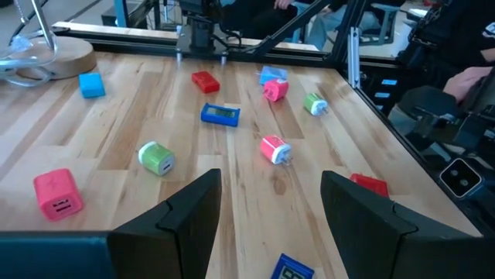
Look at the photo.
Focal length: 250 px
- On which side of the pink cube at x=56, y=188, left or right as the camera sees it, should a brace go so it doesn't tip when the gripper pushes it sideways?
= left
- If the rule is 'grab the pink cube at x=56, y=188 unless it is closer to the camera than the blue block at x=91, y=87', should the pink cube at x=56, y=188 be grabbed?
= no
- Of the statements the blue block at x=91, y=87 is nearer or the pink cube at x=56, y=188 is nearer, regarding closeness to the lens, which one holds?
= the pink cube is nearer
